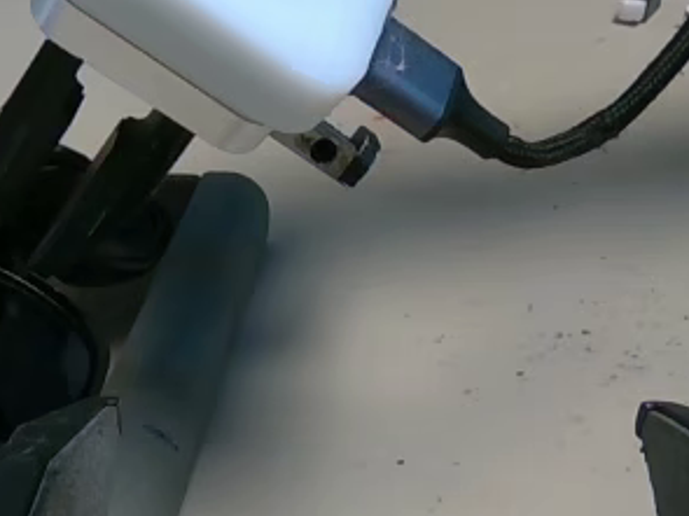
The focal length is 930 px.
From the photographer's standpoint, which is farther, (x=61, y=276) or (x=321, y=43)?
(x=61, y=276)

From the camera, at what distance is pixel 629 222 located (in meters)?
0.31

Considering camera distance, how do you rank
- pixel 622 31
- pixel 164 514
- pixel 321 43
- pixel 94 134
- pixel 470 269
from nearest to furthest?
pixel 321 43
pixel 164 514
pixel 470 269
pixel 94 134
pixel 622 31

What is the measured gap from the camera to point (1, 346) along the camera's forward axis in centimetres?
21.1

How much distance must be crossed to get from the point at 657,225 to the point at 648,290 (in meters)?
0.04

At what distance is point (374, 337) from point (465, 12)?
0.819ft

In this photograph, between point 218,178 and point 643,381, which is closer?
point 643,381

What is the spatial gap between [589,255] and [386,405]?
0.09 m

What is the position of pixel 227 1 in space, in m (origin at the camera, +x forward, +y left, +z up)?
(0.122, 0.015, 0.033)

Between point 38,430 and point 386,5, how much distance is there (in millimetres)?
79

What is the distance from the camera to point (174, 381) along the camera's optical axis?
8.93 inches

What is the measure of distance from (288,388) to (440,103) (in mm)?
102

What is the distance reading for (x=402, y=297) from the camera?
11.05 inches

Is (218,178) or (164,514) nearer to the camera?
(164,514)

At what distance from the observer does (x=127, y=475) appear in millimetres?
199

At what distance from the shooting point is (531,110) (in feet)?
1.23

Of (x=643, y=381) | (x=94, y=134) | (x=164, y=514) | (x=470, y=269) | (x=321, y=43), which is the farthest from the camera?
(x=94, y=134)

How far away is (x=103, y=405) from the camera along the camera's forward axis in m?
0.11

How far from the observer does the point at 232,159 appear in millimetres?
358

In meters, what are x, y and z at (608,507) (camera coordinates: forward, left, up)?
(0.211, -0.061, -0.058)

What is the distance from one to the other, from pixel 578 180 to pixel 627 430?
0.400ft

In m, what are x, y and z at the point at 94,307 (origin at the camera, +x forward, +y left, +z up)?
(0.268, 0.074, -0.015)

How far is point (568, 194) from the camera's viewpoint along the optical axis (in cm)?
32.2
